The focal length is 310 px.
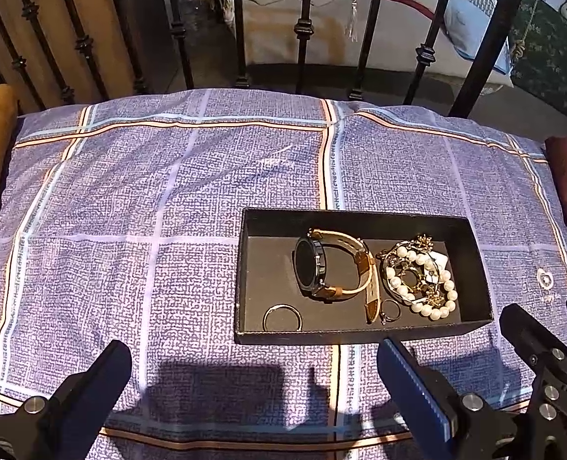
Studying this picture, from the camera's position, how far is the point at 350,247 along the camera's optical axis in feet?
0.827

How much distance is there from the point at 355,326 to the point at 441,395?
0.528ft

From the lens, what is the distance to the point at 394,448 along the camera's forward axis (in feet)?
0.580

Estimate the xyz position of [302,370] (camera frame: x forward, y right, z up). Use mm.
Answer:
(207, 15, -102)

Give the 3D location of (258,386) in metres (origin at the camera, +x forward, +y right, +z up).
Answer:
(0.197, -0.016, -0.111)

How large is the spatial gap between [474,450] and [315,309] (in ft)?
0.619

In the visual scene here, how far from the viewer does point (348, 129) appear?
1.024 ft

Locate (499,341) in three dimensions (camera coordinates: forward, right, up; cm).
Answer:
(22.2, 20.6, -9.8)

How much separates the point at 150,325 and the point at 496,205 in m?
0.378

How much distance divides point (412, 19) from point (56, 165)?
1219mm

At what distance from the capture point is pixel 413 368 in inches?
3.32

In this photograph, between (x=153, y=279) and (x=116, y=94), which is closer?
(x=153, y=279)

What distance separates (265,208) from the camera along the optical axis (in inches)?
8.90

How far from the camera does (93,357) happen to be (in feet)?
0.614

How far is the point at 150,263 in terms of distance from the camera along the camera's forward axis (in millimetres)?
236

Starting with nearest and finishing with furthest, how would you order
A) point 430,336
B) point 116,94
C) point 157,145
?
point 430,336, point 157,145, point 116,94

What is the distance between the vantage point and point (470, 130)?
0.364m

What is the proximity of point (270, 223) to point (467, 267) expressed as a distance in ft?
0.580

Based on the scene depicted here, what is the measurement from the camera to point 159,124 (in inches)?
12.40

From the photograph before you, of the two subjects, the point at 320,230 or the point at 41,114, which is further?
the point at 41,114

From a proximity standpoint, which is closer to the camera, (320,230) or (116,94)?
(320,230)

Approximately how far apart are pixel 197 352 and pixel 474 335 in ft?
0.772

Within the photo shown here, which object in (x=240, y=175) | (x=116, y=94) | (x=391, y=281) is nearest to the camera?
(x=391, y=281)
